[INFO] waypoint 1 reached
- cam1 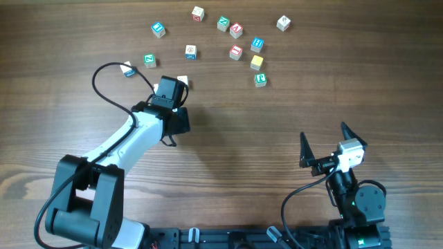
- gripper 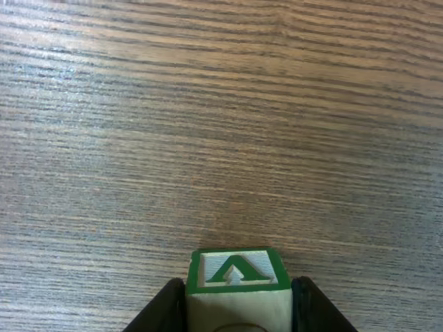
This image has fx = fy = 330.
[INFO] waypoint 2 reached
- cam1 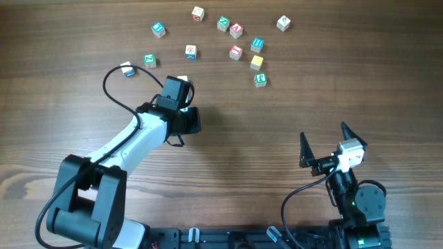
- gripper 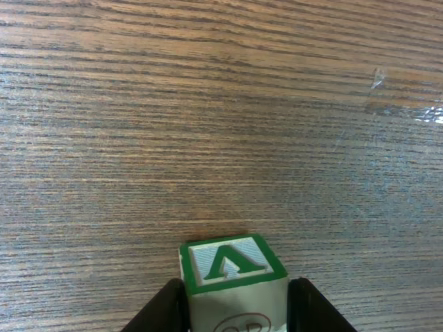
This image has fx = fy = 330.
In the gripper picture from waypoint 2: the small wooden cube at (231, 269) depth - 4 inches.
